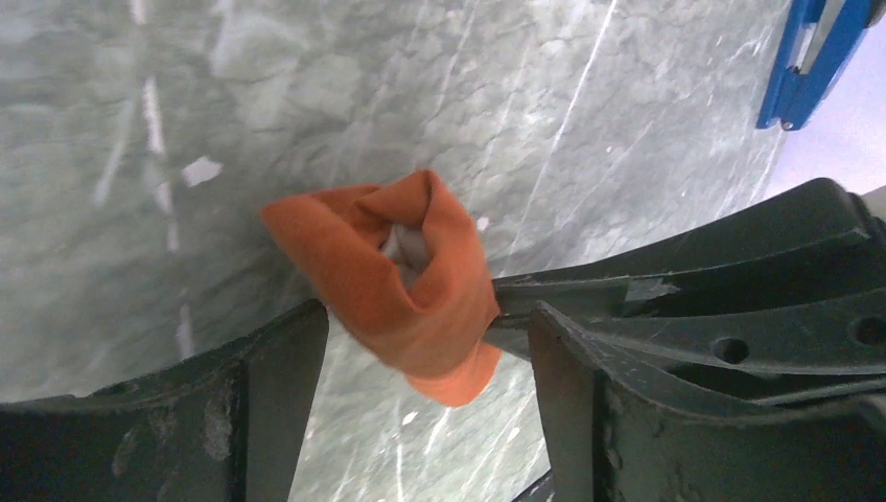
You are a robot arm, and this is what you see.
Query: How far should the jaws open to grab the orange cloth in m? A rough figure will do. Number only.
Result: 0.05
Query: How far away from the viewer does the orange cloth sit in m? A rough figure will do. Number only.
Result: 0.12
